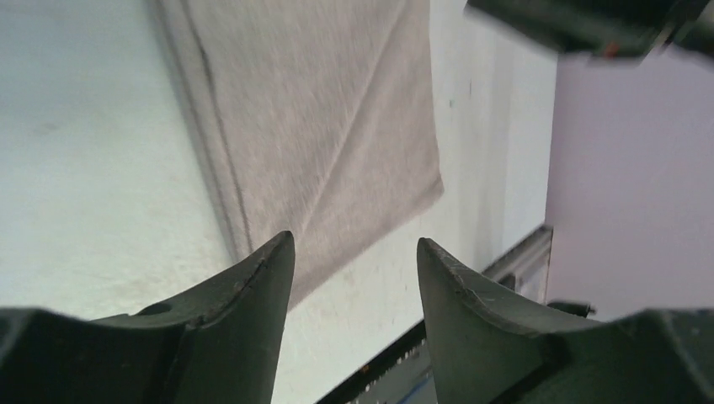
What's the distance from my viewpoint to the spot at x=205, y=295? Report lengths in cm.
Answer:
8.6
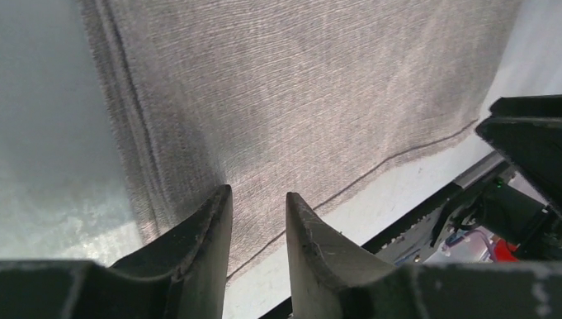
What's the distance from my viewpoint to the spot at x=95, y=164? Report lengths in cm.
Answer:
11.1
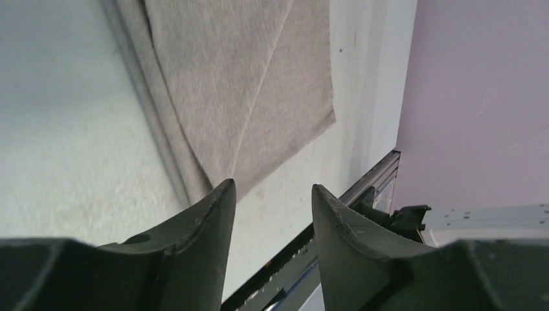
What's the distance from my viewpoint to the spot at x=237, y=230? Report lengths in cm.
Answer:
29.4
